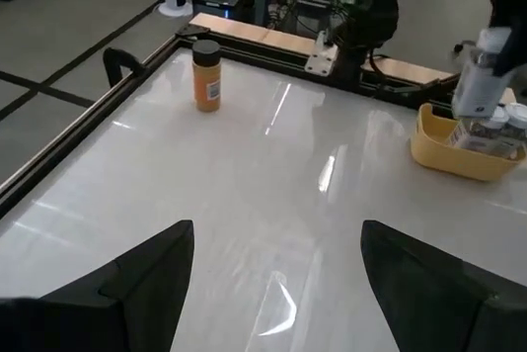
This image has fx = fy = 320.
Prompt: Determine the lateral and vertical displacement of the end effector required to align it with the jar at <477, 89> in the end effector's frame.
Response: Right by 273 mm, then up by 27 mm

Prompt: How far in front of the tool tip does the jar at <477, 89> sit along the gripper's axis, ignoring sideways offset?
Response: Roughly 319 mm

